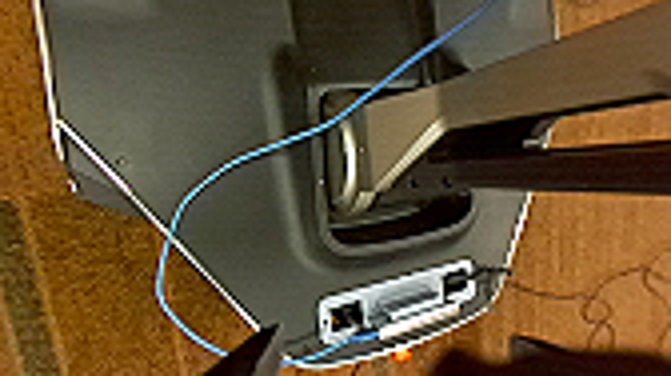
When you look at this picture and think about how far things are from the camera, which would you say is nearer, pixel [665, 186] or pixel [509, 330]? -> pixel [665, 186]
Camera-to-pixel [317, 290] range? (Unit: centimeters) Just the number. -> 40
Estimate the true distance between pixel [665, 186] and pixel [509, 330]. (Unit: centimeters) Just the number. -> 101
Depth estimate for pixel [389, 30], please. (Unit: centimeters) Just the number. -> 46
Measure the straight-line distance from pixel [629, 154] to pixel [389, 30]. (Unit: centimeters) Just the number. -> 36
What's the range from the camera to pixel [605, 278]? (Unit: centimeters) Just the number. -> 115
